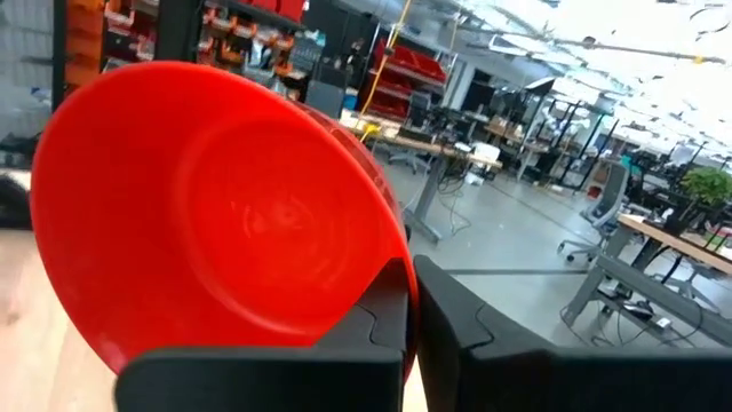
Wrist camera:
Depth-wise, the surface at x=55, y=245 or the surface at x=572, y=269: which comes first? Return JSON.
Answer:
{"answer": "surface at x=55, y=245"}
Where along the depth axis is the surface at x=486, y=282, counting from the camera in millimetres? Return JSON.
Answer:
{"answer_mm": 2635}
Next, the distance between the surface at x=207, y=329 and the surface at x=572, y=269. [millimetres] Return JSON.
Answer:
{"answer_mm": 3838}
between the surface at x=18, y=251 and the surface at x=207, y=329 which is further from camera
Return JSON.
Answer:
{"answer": "surface at x=18, y=251"}
